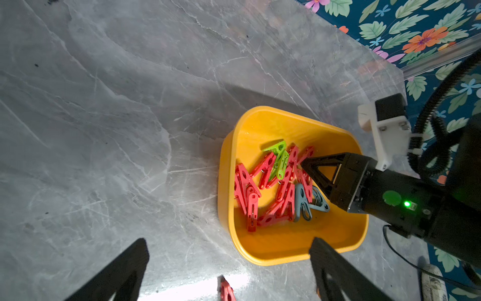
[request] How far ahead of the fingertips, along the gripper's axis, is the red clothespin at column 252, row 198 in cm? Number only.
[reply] 11.8
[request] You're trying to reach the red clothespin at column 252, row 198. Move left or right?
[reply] right
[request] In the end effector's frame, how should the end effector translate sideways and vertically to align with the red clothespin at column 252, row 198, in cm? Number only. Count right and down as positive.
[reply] (2.7, 7.1)
